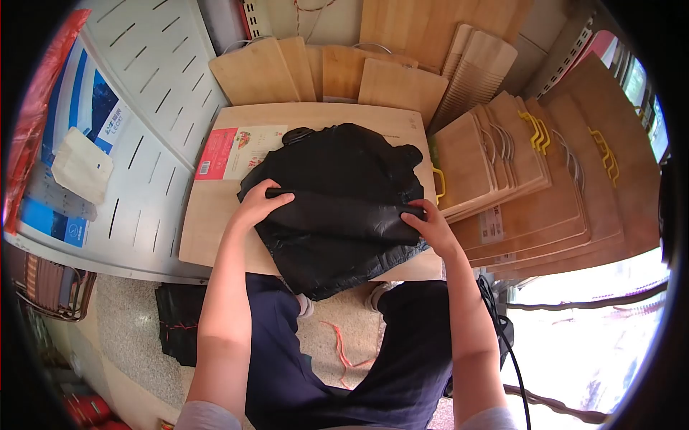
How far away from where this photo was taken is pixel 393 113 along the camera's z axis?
2.002ft

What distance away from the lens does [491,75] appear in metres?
0.451

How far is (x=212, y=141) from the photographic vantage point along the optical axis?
0.569 metres

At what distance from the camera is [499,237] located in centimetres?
52.2

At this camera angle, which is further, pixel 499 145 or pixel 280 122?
pixel 280 122

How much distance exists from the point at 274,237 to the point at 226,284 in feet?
0.551

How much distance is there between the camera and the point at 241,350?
0.920 feet

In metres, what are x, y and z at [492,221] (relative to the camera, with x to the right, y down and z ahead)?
(0.457, 0.022, 0.547)

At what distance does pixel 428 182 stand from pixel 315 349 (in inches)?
28.45

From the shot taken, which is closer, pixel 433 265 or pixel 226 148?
pixel 433 265

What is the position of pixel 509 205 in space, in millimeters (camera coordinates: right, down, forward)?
(616, -29, 628)

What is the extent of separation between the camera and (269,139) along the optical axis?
56.9 cm

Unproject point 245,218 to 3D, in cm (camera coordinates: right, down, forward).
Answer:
(-16.9, 0.9, 37.1)

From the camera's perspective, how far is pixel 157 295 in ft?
2.356

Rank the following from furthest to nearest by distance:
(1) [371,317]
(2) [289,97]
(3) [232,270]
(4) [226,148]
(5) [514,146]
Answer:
(1) [371,317] > (2) [289,97] > (4) [226,148] > (5) [514,146] > (3) [232,270]

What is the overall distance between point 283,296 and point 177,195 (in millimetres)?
420

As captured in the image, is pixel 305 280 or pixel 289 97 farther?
pixel 289 97

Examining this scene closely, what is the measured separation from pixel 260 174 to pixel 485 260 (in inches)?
27.46

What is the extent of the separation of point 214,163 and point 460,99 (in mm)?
805

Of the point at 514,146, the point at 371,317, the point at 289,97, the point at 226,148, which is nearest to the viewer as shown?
the point at 514,146

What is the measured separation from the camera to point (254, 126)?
0.591m

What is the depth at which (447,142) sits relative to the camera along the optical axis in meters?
0.573

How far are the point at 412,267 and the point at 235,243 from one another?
0.389 meters
